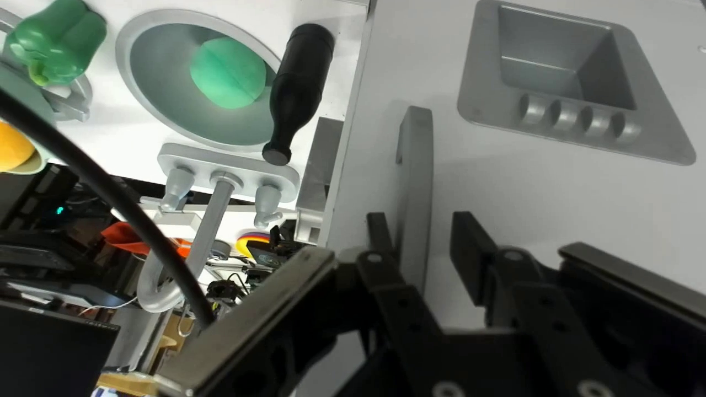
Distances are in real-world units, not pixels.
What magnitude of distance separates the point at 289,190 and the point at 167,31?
0.194 meters

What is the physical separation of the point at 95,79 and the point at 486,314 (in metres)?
0.397

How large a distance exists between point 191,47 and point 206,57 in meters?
0.022

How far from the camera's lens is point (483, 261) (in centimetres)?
13.5

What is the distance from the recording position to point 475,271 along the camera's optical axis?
0.468 ft

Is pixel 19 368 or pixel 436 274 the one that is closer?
pixel 436 274

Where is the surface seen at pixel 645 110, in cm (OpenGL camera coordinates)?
(18.4, 5.6, -25.4)

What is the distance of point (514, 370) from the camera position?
84 mm

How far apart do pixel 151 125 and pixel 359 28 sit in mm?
255

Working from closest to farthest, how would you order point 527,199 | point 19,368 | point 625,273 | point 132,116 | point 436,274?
1. point 625,273
2. point 436,274
3. point 527,199
4. point 132,116
5. point 19,368

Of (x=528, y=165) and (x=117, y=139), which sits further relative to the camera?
(x=117, y=139)

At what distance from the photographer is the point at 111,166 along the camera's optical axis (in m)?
0.499

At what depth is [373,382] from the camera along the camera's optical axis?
0.082m

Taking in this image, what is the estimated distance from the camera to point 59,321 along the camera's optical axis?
1.957 m

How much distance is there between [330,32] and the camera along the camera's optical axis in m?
0.291

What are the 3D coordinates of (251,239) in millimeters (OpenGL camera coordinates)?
(-312, -124, -1252)

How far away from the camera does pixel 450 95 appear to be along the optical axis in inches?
9.45

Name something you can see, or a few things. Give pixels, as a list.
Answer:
- black cable (110, 182)
